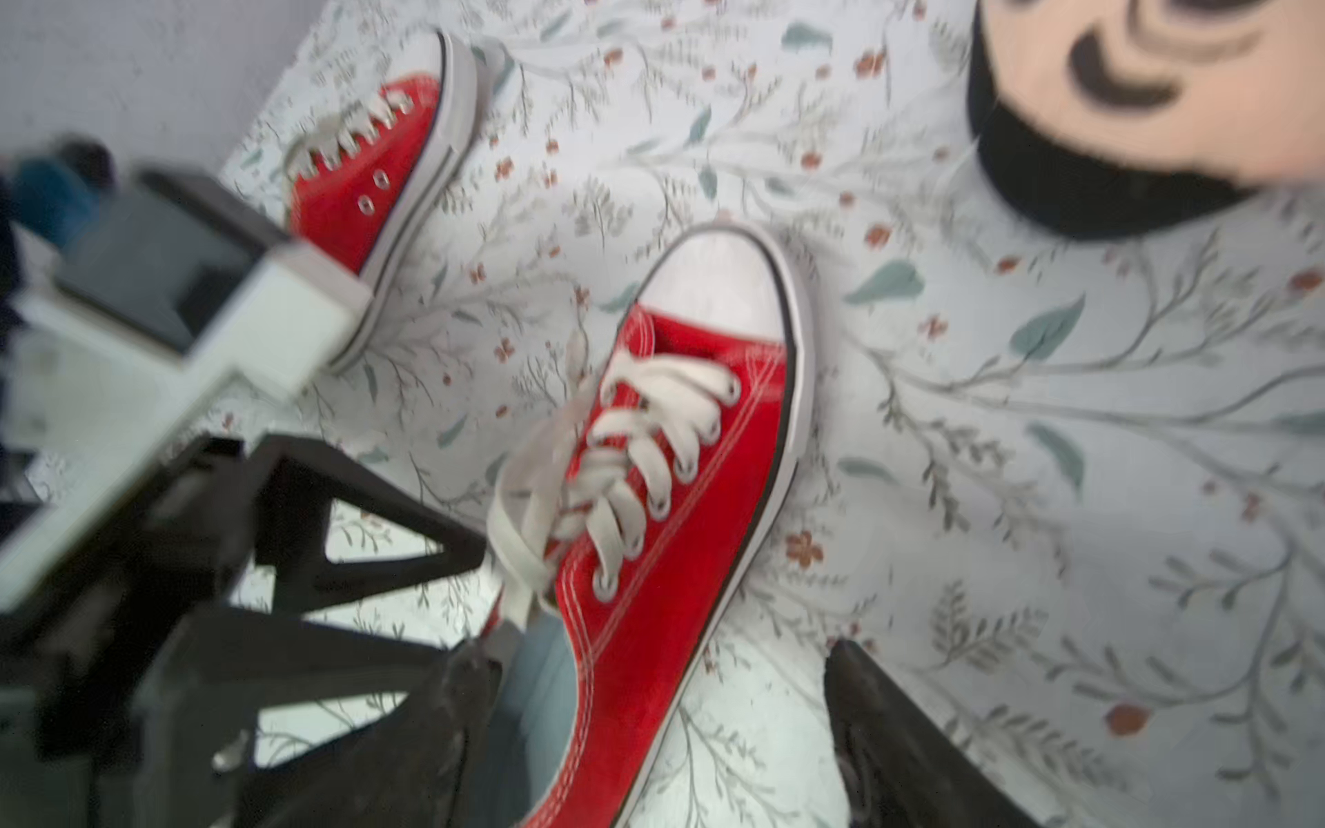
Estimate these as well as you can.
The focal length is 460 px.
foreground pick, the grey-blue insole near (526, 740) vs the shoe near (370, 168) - The grey-blue insole.
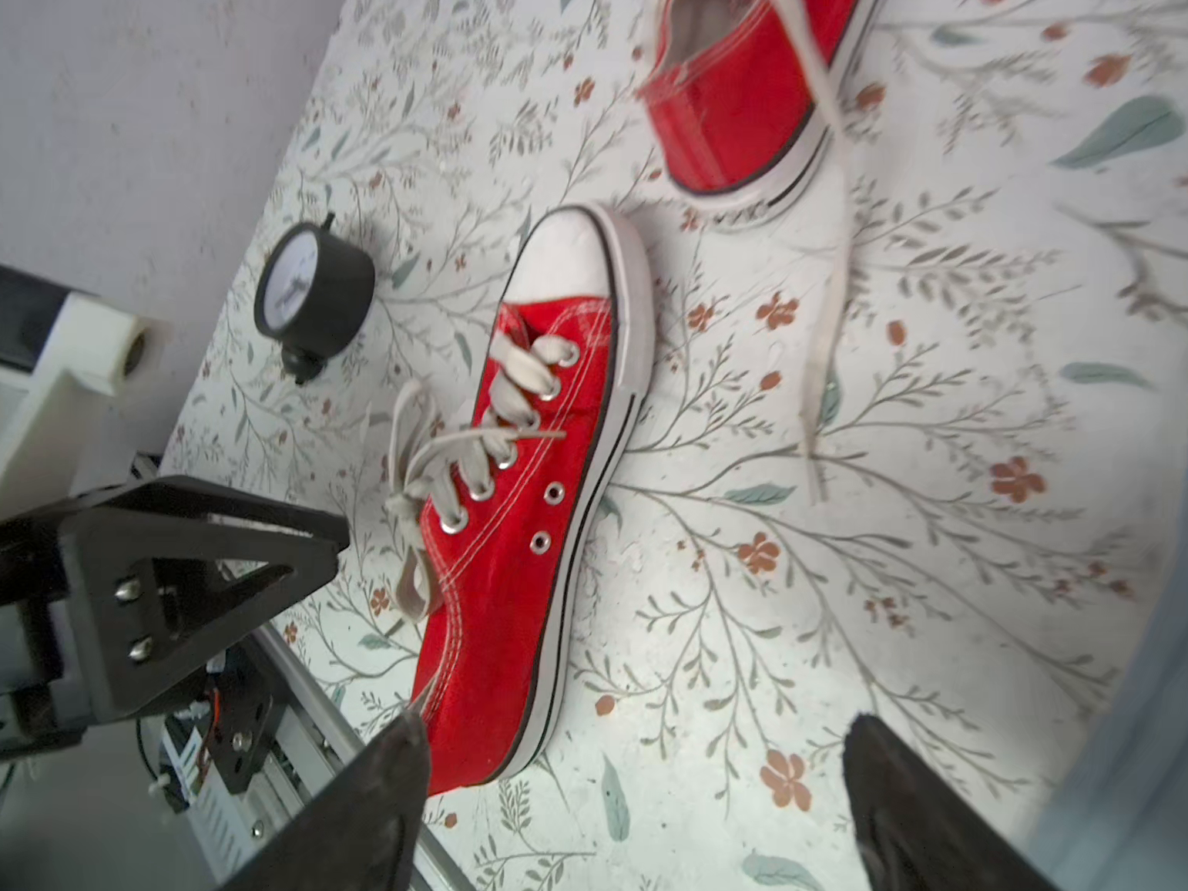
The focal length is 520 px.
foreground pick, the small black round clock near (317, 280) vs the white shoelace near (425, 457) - The white shoelace.
